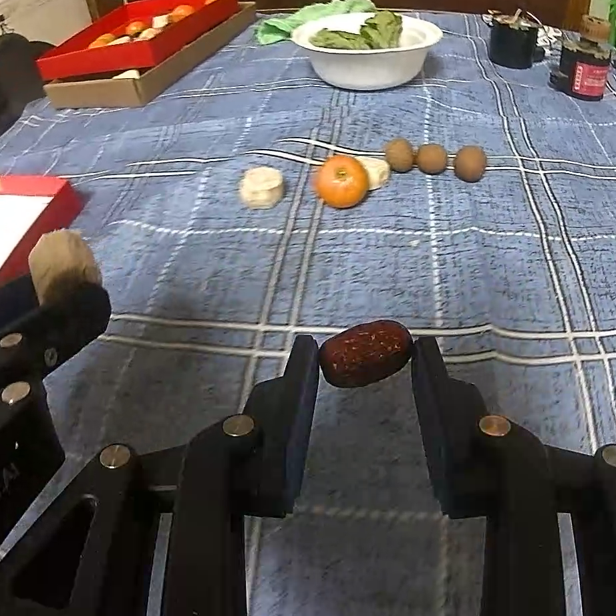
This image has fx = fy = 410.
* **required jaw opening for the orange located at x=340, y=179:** 1.3 in
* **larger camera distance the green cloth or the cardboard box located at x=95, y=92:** The green cloth
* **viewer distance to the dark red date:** 4.6 in
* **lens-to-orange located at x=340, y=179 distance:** 9.6 in
